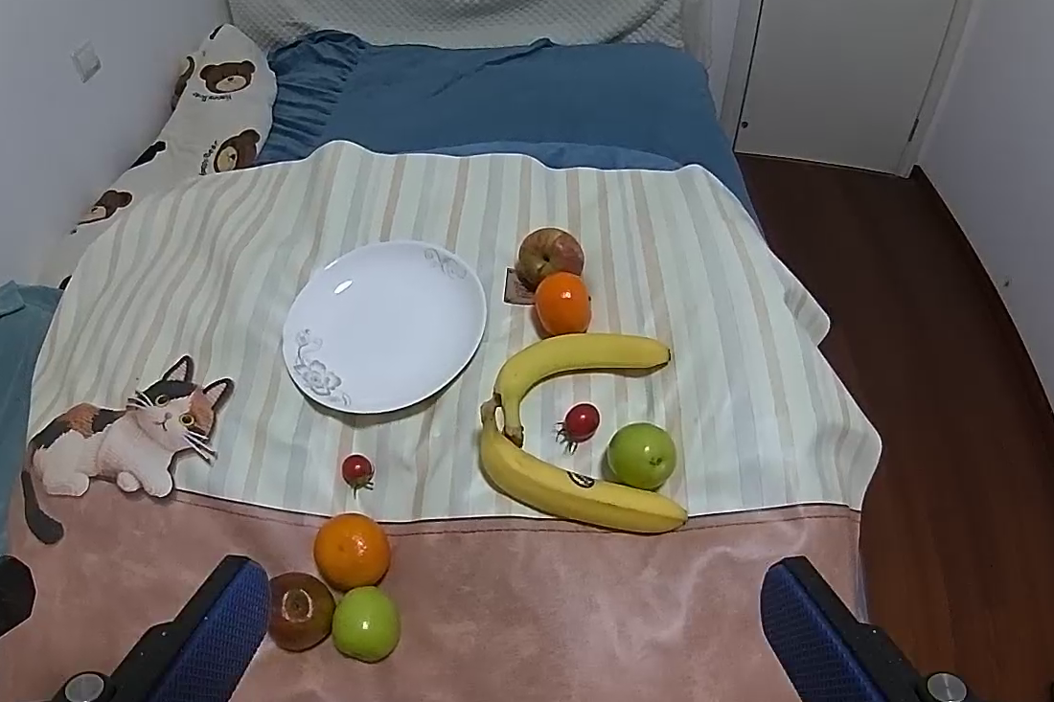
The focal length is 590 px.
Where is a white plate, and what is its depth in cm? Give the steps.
Position in the image: (383, 326)
Edges: (290, 373), (478, 280)
Apparent size = √((478 − 290)² + (373 − 280)²) = 210 px
Real size ≈ 21.2 cm
Distance from the camera = focal length × real size ÷ apparent size = 590 × 21.2 ÷ 210 = 59.6 cm
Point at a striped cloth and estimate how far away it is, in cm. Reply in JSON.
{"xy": [202, 269], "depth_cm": 62.6}
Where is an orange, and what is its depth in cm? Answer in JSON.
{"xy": [352, 551], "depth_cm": 45.1}
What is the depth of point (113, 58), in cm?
109.6
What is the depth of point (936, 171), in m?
1.745
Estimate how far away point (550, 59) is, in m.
1.489
